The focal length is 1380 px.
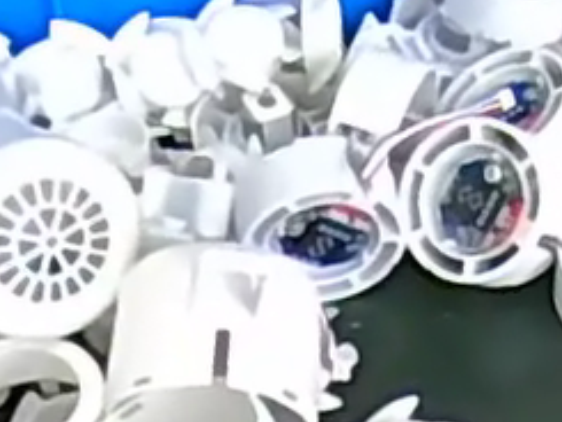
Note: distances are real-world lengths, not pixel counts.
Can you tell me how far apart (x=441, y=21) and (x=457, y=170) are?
8.9 cm

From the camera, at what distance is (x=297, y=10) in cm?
50.0

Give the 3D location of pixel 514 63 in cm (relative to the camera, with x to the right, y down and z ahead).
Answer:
(8.4, -5.4, 49.5)

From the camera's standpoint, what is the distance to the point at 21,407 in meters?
0.424

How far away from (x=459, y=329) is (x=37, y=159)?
15.5 cm

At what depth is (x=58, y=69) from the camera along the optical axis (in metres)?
0.494

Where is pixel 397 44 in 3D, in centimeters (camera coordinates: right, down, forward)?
(4.4, -6.3, 52.3)

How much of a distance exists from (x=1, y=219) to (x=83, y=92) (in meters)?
0.112

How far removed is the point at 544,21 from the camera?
0.502 m

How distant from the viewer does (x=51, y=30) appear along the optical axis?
495 mm

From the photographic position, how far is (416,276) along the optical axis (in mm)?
465

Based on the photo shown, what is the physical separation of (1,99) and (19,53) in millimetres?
17

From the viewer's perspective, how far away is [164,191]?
1.530 ft

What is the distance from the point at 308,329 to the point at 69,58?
15.3 centimetres

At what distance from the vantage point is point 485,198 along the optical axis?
1.471 ft

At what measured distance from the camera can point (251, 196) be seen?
1.475 ft

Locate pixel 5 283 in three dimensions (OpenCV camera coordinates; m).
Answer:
(-0.076, 0.020, 0.396)
